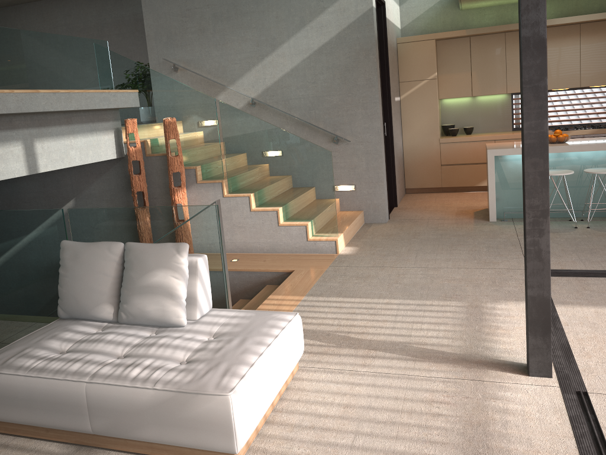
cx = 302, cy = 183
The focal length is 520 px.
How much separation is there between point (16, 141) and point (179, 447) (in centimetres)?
352

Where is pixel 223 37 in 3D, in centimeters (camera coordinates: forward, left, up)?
(718, 109, 201)

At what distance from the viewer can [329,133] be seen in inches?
274

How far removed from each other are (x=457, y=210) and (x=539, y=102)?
471 cm

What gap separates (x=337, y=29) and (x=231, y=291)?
3534mm

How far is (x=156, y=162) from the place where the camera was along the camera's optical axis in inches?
244

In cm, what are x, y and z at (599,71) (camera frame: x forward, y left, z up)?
(787, -445, 169)

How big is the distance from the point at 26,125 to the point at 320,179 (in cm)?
295

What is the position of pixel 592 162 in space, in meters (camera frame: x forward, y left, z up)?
(6.21, -3.44, 0.26)

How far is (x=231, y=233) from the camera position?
606 centimetres

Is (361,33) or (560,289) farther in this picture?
(361,33)

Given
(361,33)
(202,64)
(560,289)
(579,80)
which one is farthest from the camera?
(579,80)

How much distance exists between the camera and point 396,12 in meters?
8.61

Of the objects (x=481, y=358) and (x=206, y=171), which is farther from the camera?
(x=206, y=171)

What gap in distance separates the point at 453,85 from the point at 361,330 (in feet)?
19.1

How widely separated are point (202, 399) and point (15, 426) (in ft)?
4.02

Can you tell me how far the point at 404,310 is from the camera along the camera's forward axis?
405 centimetres

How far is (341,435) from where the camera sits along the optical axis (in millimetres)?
2598

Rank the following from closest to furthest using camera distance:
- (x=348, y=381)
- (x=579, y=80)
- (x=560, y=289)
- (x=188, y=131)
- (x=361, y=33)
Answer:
(x=348, y=381), (x=560, y=289), (x=188, y=131), (x=361, y=33), (x=579, y=80)

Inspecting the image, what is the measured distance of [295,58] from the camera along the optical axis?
693cm

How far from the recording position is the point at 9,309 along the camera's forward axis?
4.53 meters

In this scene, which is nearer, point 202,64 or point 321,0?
point 321,0

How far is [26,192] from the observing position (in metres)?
6.89
